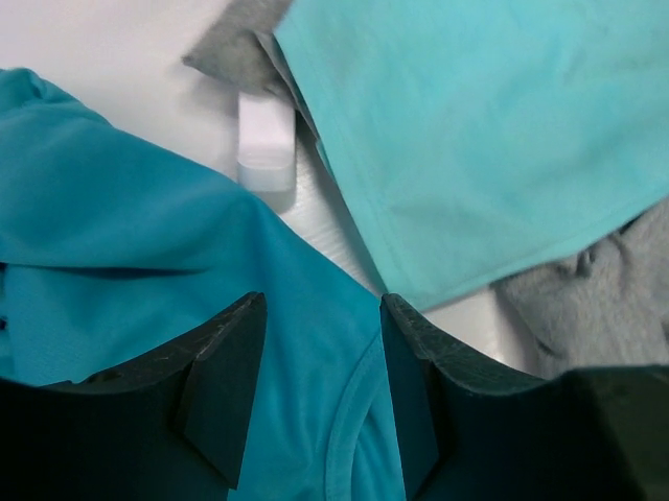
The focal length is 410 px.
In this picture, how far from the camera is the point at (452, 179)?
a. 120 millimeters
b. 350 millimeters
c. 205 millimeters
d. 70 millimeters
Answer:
c. 205 millimeters
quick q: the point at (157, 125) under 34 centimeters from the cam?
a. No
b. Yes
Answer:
b. Yes
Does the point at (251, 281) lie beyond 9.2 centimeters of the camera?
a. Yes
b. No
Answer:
a. Yes
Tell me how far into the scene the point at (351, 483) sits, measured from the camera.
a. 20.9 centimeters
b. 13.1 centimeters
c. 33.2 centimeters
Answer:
a. 20.9 centimeters
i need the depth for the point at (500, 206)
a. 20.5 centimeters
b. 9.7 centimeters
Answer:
a. 20.5 centimeters
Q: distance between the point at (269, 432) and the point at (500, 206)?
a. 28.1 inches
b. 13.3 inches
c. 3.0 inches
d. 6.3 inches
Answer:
d. 6.3 inches
